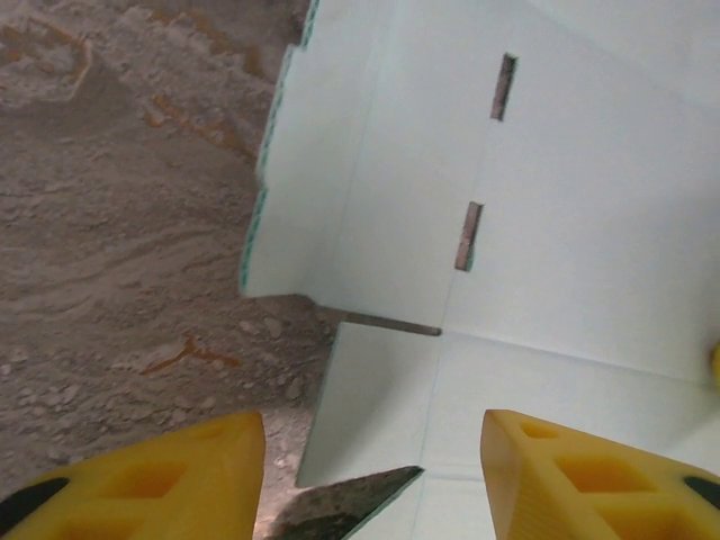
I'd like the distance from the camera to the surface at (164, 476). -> 7.1cm.
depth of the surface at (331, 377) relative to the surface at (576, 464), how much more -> 4.6cm.
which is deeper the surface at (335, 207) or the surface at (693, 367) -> The surface at (693, 367).
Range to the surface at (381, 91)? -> 11.7cm.
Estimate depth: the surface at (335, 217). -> 11.4cm.
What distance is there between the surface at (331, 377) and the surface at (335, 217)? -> 4.2cm.
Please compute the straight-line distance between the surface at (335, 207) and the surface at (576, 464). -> 7.6cm.
